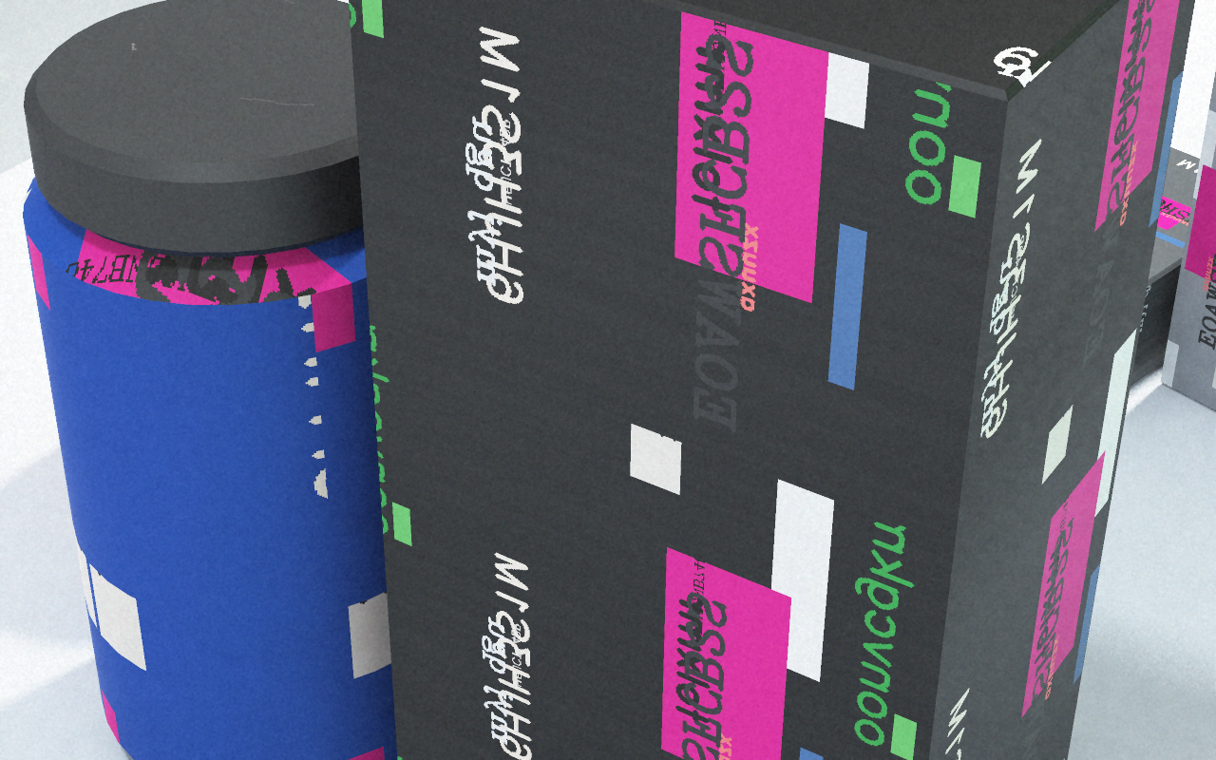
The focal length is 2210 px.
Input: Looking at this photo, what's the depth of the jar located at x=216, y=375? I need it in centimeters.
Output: 31.6
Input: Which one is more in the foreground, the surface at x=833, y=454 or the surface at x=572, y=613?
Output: surface at x=833, y=454
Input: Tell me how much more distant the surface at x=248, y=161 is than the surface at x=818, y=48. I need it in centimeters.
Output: 6.5
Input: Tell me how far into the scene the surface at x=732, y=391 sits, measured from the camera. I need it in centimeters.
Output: 26.8
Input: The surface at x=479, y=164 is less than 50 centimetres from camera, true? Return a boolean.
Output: true
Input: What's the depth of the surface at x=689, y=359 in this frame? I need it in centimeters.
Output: 26.9
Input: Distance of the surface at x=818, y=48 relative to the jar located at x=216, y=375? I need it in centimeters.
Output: 11.7
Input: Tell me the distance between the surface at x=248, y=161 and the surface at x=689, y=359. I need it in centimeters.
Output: 7.3
